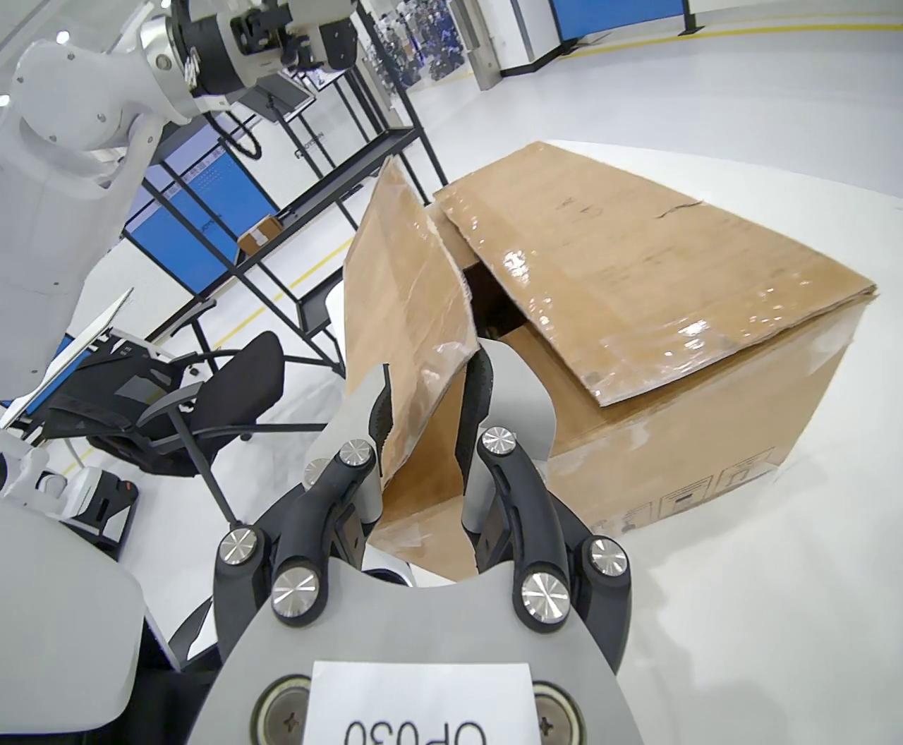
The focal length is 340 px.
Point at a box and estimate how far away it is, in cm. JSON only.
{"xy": [268, 228], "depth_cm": 115.5}
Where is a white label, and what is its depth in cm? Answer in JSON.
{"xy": [358, 702], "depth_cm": 4.6}
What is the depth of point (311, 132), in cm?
319.0
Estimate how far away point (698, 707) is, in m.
0.167
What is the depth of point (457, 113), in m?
3.540
